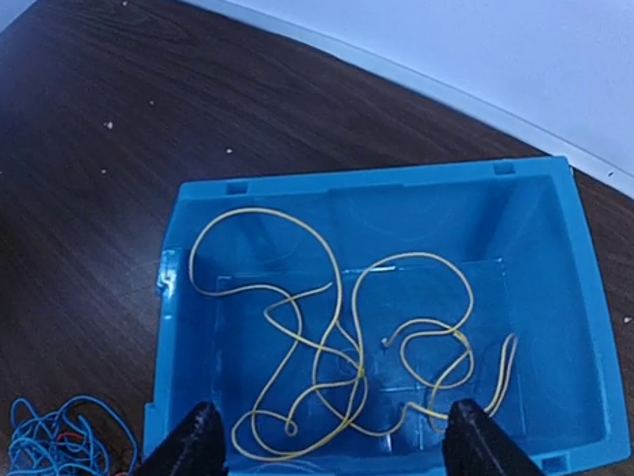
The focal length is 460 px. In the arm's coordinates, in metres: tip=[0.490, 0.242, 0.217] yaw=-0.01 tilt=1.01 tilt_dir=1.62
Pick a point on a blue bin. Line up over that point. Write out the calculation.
Blue bin: at (505, 219)
Where the gripper would land: (366, 444)
Error right in the image: about 0.089 m
Error up in the image: about 0.117 m
Image right, in the arm's axes = (cos(yaw), sin(yaw)) = (cos(-0.01), sin(-0.01)) = (1.000, -0.010)
Image up, in the arm's axes = (-sin(yaw), cos(yaw)) = (0.010, 1.000)
Move = error right * image right + error up * image up = 0.089 * (1.000, -0.010) + 0.117 * (0.010, 1.000) = (0.090, 0.116) m
New position = tip + move = (0.490, 0.242) + (0.090, 0.116) = (0.580, 0.358) m
Length of the move = sqrt(0.090^2 + 0.116^2) = 0.147 m
Lined up before moving (within 0.02 m)? 0.147 >= 0.02, so no
